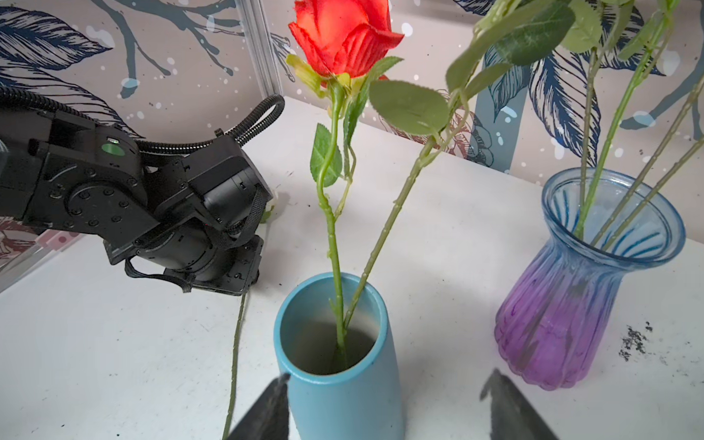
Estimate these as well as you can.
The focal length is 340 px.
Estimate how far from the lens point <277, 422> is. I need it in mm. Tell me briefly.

Point <277, 422> sits 88 mm from the camera.

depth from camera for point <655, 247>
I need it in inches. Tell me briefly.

Point <655, 247> appears at a camera distance of 9 in.

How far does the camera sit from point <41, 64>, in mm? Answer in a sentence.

The estimated depth of point <41, 64> from the camera is 595 mm.

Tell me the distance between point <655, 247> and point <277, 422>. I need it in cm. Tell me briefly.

distance from point <655, 247> to point <277, 422> is roughly 29 cm

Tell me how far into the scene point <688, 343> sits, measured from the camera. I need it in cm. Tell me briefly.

Point <688, 343> appears at a camera distance of 38 cm.

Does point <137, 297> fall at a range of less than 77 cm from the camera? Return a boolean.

True

